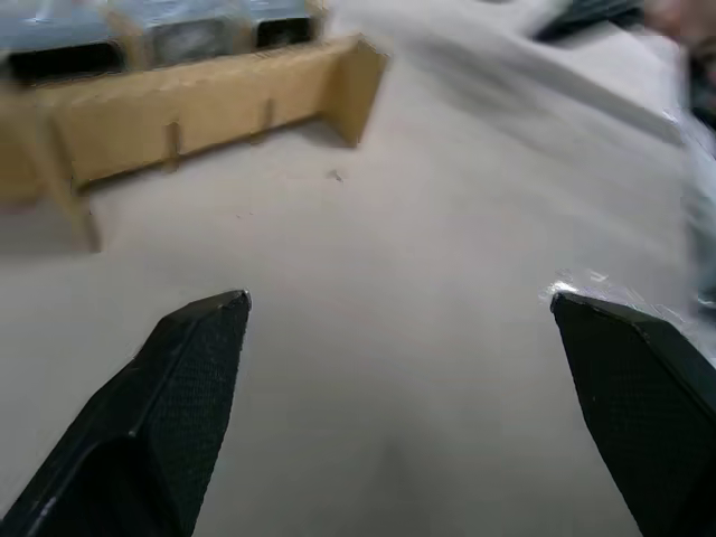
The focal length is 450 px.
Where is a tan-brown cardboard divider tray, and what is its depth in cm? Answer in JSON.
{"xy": [118, 123], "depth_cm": 14.8}
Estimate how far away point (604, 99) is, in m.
0.360
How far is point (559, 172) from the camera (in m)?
0.257
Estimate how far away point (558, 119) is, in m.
0.308
